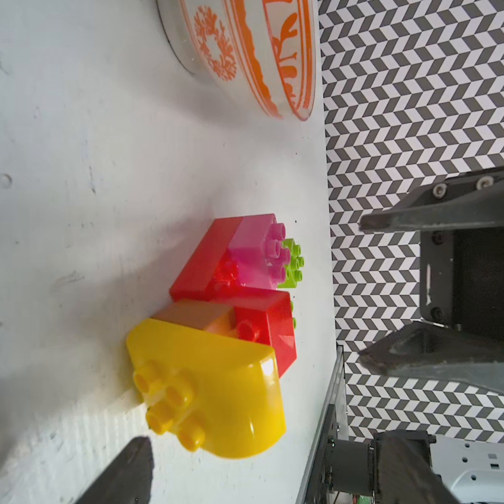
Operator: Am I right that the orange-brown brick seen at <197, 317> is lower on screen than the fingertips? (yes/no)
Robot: No.
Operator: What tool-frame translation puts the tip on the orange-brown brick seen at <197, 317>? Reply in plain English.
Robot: Relative to the jaws and in their own frame, the orange-brown brick seen at <197, 317> is 2.1 cm left, 0.6 cm up and 4.8 cm forward.
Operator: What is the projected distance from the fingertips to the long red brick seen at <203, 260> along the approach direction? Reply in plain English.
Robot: Along the tool axis, the long red brick seen at <203, 260> sits beyond the tool tip by 9.2 cm.
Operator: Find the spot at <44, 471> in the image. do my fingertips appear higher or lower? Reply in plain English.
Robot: In the image, the fingertips appear higher than the spot at <44, 471>.
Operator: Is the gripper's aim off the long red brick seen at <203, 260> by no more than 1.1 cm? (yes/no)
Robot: no
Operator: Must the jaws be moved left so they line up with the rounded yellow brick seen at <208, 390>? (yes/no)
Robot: yes
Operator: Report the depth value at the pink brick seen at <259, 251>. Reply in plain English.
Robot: Measured from the camera, the pink brick seen at <259, 251> is 17.2 cm away.
